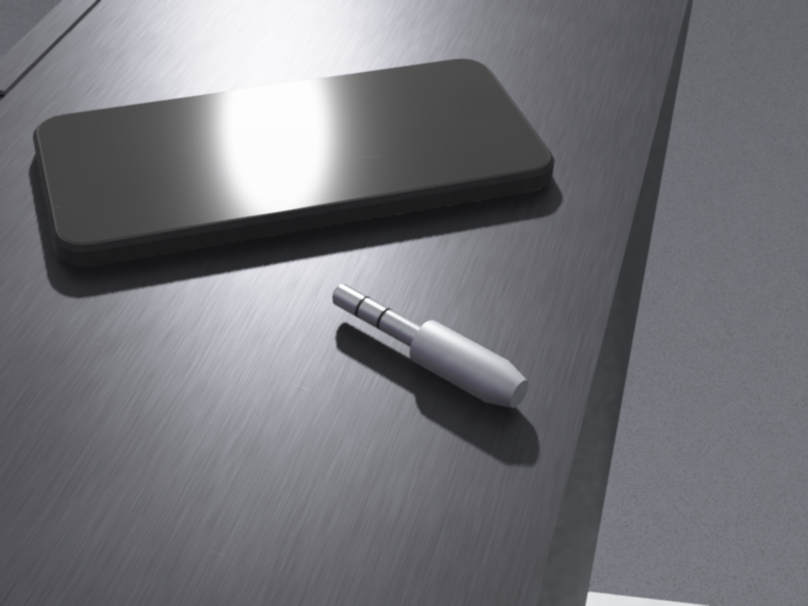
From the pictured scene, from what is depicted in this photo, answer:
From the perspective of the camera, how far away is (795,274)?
262.0cm

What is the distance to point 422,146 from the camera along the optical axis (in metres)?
0.409

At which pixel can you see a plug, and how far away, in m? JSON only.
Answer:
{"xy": [441, 350], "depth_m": 0.332}

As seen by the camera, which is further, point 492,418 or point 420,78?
point 420,78

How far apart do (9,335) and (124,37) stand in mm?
164

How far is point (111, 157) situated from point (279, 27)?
0.360 ft

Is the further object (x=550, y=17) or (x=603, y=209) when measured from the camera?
(x=550, y=17)

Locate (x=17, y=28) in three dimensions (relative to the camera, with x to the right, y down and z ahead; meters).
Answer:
(-0.980, -0.696, 3.330)

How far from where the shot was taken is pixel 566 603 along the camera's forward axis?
47.3 centimetres

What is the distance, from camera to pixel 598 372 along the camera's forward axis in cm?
36.3

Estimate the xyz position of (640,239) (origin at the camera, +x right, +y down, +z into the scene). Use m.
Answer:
(0.092, -0.025, 0.509)

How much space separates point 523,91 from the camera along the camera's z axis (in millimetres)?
452

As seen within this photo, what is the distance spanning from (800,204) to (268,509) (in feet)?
8.753

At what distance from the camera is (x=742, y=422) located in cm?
229.4

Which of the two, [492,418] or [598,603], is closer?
[492,418]

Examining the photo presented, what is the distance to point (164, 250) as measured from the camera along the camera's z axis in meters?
0.374

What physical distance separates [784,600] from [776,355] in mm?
570

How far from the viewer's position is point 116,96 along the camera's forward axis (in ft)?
1.455
